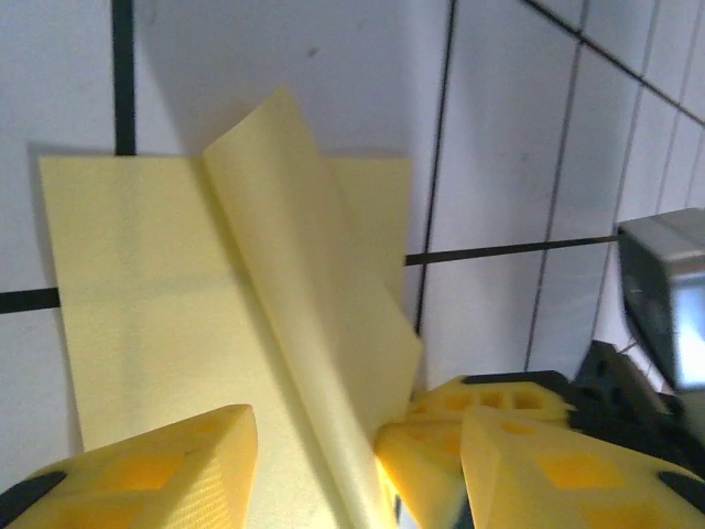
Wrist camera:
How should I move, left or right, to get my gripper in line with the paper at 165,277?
Left.
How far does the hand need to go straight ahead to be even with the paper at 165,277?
The paper at 165,277 is 1.6 cm ahead.
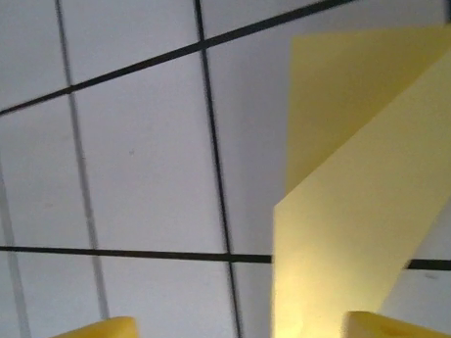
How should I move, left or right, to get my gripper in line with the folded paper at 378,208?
Right.
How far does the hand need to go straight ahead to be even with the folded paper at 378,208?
The folded paper at 378,208 is 6.0 cm ahead.
